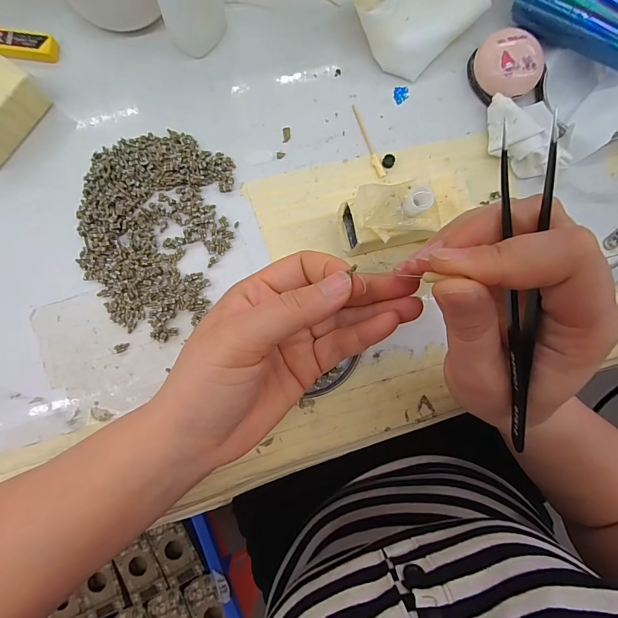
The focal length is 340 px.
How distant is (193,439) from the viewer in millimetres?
150

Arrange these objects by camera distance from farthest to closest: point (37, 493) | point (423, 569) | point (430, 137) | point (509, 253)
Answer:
point (430, 137) > point (423, 569) > point (37, 493) > point (509, 253)

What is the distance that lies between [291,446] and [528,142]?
10.62 inches

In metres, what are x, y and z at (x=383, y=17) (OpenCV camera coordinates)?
(0.051, -0.199, 0.230)

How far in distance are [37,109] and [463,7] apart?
310mm

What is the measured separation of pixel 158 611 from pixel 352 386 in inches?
19.15

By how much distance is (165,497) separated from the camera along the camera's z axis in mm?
167

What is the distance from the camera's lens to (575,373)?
0.430ft

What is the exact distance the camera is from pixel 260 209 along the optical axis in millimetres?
241

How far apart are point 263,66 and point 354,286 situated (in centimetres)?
20.5

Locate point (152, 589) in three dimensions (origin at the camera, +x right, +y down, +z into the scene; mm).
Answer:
(-214, 384, 461)

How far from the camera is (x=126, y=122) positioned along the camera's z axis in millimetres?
239

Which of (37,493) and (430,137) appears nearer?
(37,493)

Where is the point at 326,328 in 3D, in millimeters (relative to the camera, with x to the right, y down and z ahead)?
(10, 11, 188)

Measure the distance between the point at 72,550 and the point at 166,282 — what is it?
5.90 inches

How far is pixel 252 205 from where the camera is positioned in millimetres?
241

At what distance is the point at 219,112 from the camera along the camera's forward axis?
0.809 feet

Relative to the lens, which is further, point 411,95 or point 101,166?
point 411,95

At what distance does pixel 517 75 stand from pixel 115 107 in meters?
0.288

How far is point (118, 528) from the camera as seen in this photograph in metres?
0.162

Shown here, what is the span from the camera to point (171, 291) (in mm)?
228

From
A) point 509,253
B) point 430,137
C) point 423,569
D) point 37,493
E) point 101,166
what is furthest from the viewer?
point 430,137

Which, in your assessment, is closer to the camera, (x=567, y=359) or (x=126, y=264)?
(x=567, y=359)
